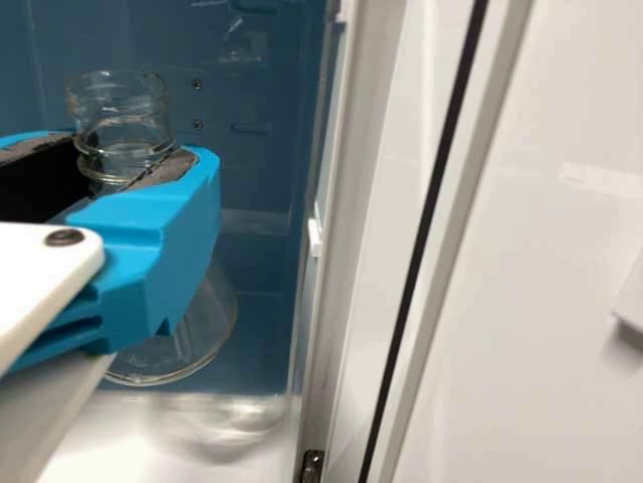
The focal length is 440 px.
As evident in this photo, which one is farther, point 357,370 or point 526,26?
point 357,370

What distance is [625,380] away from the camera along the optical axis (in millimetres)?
90

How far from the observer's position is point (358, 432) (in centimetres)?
17.9

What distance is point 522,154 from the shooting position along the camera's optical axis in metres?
0.10

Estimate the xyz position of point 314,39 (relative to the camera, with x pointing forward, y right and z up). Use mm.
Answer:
(318, -2, 146)

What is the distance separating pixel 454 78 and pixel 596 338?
70 millimetres

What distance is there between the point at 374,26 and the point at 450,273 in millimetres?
79

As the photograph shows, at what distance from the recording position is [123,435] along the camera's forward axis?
0.27 m

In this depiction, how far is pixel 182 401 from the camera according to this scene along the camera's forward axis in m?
0.30

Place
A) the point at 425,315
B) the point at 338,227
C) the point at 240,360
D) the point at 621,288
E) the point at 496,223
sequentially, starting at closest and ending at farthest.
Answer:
1. the point at 621,288
2. the point at 496,223
3. the point at 425,315
4. the point at 338,227
5. the point at 240,360

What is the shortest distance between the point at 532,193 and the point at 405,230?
0.141 ft

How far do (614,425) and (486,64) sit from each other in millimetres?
85

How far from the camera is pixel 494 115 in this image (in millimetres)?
109

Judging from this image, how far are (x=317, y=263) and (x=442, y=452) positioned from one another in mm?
81

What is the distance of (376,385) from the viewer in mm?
162

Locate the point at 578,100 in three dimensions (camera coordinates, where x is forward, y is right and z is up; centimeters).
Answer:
(9.2, 5.4, 2.9)

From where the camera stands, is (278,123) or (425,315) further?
(278,123)

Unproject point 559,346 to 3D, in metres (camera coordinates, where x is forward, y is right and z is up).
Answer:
(0.102, 0.056, -0.024)

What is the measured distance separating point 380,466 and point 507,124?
0.13m

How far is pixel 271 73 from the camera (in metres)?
0.33

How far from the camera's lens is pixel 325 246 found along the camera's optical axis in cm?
17.3

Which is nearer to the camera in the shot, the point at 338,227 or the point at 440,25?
the point at 440,25

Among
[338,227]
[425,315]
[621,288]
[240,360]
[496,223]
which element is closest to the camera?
[621,288]
